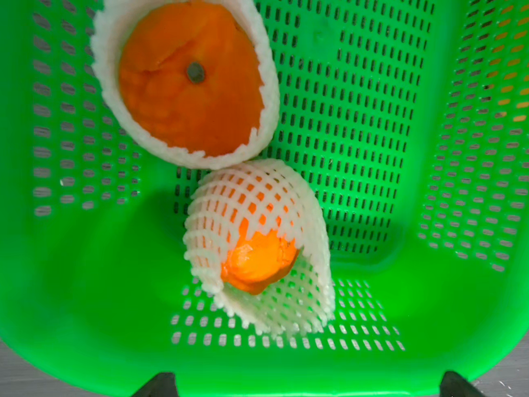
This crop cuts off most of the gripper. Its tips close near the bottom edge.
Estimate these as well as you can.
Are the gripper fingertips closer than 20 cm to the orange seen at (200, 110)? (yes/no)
Yes

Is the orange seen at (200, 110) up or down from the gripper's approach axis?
Up

